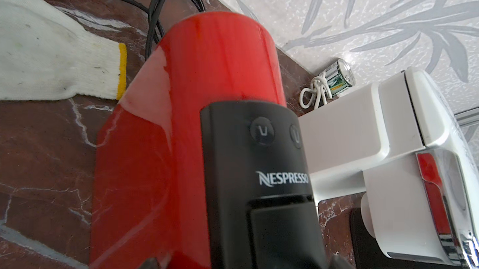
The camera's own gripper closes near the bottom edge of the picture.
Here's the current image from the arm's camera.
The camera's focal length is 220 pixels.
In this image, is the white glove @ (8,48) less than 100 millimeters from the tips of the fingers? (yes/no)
No.
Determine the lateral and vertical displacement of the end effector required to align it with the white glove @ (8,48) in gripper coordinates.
218 millimeters to the left; 68 millimeters up.
